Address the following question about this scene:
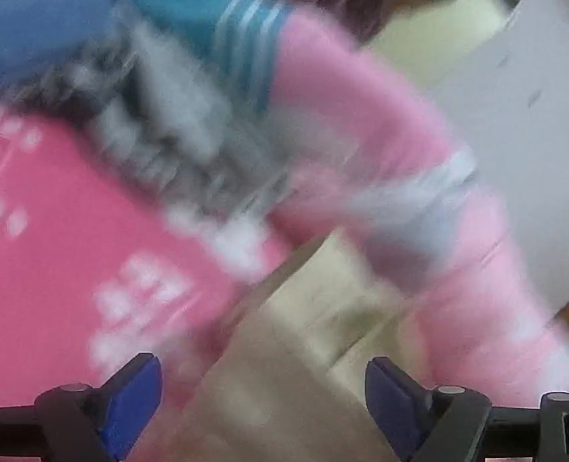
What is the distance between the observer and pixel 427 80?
2.136 metres

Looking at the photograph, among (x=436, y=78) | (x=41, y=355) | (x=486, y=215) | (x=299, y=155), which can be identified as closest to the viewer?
(x=41, y=355)

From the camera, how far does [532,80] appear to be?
2.478m

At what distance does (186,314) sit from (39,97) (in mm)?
171

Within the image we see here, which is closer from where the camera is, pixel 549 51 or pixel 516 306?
pixel 516 306

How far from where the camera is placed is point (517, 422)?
0.284ft

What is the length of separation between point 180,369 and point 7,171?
136mm

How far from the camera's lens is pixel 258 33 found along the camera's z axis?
22.17 inches

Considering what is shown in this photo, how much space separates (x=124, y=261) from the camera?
267 mm

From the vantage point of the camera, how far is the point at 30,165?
25.1 cm

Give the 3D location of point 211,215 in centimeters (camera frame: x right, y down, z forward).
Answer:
(-7.1, -1.6, 48.6)

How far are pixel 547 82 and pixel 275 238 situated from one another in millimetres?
2538

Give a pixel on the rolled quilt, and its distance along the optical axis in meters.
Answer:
(369, 124), 0.619 meters

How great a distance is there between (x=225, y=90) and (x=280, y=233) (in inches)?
7.85

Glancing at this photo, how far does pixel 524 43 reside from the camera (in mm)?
2428

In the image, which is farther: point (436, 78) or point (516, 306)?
point (436, 78)

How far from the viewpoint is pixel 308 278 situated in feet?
1.258

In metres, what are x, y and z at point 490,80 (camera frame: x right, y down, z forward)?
(1.134, -0.829, 2.491)
